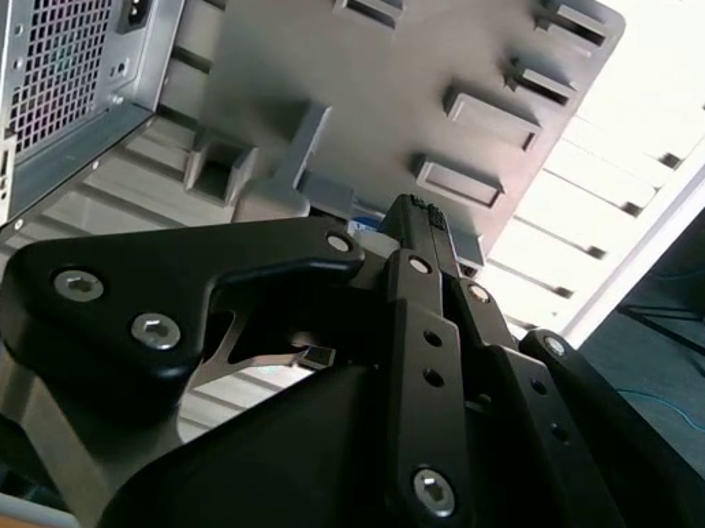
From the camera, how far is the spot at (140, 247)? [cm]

9.0 centimetres.

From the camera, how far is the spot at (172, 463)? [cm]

6.3 centimetres.

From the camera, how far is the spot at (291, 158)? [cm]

26.2 centimetres.

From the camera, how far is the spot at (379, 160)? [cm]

35.4 centimetres.

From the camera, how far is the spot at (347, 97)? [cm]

33.4 centimetres.

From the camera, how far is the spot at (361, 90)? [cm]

33.2 centimetres.

